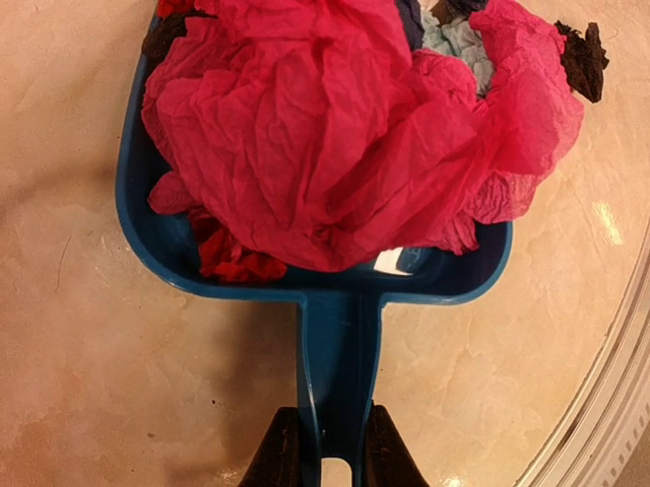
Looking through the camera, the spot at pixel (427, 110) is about 6 cm away.
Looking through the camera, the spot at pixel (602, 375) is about 15 cm away.
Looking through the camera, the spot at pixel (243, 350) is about 10 cm away.
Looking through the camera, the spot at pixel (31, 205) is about 9 cm away.
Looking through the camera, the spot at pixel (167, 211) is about 8 cm away.
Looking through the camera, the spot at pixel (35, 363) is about 8 cm away.
